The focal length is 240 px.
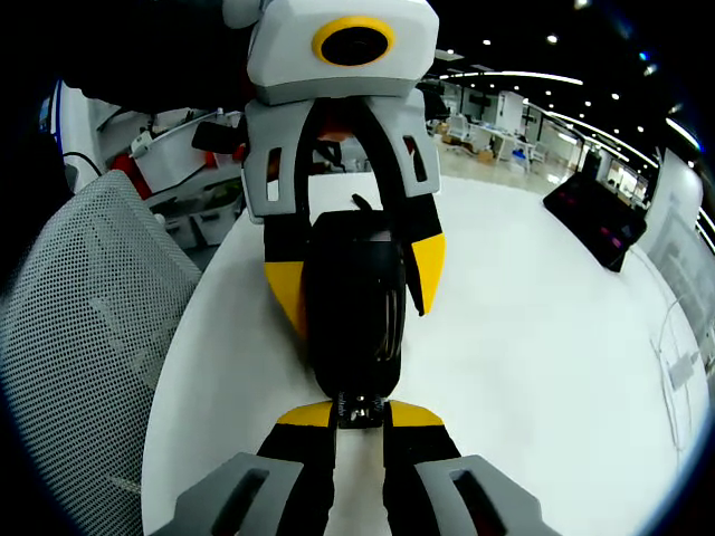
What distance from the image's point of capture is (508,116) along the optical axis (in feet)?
10.807

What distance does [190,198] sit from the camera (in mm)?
1293

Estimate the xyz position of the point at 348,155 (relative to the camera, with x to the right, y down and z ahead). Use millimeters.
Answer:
(-49, -570, 950)

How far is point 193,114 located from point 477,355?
137.8 centimetres

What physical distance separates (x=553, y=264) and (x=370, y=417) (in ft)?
0.914

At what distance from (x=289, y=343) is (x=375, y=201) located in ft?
0.886

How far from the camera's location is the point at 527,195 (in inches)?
15.62

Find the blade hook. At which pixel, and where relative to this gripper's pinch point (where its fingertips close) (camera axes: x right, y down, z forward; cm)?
(360, 409), offset (-0.3, 0.5, -1.3)

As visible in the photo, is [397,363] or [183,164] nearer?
[397,363]

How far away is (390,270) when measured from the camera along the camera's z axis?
0.102 m

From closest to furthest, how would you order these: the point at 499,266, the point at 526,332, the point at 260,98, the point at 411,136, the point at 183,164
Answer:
1. the point at 260,98
2. the point at 411,136
3. the point at 526,332
4. the point at 499,266
5. the point at 183,164

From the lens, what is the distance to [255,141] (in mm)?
96

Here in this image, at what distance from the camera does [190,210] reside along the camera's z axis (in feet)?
3.885

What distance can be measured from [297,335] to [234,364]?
2.04 inches

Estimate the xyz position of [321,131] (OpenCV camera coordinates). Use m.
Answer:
(-0.023, -0.091, 0.120)

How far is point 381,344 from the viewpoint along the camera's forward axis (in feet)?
0.352

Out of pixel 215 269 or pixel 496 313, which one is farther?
pixel 215 269

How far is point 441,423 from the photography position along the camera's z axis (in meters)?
0.079
